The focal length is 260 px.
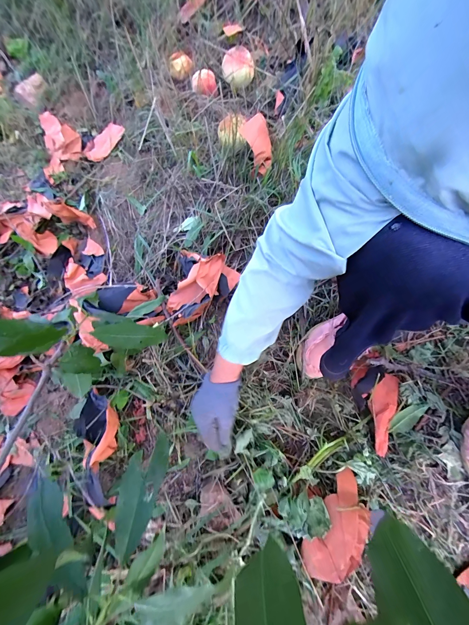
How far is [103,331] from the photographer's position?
37.2cm

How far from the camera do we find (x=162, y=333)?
44.5 centimetres

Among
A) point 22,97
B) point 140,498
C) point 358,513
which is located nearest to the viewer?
point 140,498

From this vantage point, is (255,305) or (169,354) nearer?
(255,305)

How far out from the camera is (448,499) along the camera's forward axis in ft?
1.487

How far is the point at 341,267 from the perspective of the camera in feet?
0.780

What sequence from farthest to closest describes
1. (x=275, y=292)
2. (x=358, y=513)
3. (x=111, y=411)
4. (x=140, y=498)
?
1. (x=111, y=411)
2. (x=358, y=513)
3. (x=275, y=292)
4. (x=140, y=498)

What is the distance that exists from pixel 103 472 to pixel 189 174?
0.670 m

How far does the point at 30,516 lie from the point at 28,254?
0.671 meters

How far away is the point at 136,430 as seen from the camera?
1.718 ft

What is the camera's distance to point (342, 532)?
37.8 centimetres

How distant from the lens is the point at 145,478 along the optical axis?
0.789 ft

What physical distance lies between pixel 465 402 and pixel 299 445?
339mm

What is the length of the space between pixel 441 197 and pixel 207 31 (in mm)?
966

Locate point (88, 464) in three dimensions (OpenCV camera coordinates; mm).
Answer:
(-255, 265, 462)

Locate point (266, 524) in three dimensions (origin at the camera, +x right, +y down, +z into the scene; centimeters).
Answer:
(4.8, 31.9, 39.9)

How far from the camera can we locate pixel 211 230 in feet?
1.938

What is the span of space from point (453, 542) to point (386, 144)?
60.9 centimetres

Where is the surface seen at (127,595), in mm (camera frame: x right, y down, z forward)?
(-82, 217, 203)

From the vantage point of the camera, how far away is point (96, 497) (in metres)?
0.453

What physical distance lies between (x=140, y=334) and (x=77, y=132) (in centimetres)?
87.2

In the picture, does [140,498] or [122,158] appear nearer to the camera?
[140,498]

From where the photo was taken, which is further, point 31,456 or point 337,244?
point 31,456
